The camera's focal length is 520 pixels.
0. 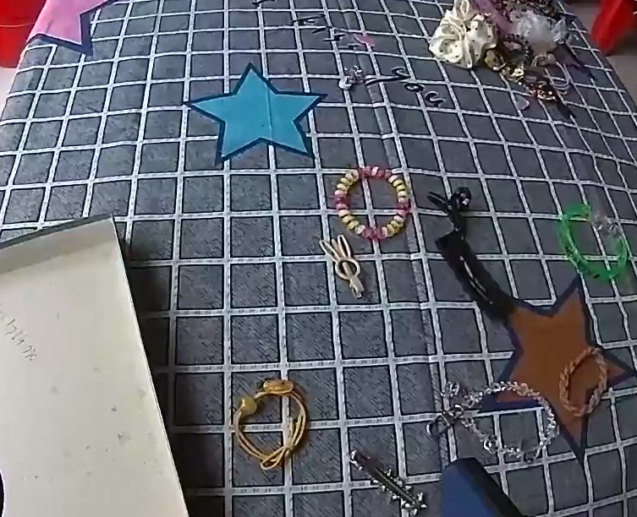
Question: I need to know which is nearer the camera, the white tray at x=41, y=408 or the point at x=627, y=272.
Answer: white tray at x=41, y=408

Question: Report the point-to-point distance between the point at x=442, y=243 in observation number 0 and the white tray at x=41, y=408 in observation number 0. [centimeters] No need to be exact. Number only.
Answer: 33

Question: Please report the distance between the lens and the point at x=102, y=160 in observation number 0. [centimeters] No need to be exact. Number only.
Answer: 43

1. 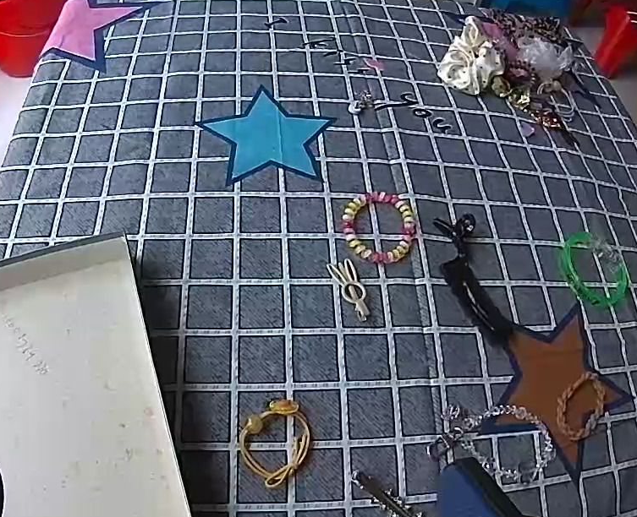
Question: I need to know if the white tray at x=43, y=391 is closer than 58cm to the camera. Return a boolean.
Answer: True

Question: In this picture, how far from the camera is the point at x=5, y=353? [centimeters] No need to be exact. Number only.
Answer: 34

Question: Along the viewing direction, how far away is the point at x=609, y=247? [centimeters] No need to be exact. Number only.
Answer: 49

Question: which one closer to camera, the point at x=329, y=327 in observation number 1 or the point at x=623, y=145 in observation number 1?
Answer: point at x=329, y=327 in observation number 1

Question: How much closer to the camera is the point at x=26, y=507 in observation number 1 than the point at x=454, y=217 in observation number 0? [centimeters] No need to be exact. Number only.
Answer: 15

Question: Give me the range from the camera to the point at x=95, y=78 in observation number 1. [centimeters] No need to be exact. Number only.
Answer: 52

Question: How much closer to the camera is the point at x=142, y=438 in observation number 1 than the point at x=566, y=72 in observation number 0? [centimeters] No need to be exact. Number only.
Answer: 28

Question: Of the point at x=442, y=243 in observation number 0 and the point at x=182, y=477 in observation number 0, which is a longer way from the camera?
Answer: point at x=442, y=243 in observation number 0

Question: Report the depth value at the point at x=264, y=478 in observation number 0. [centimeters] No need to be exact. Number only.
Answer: 32

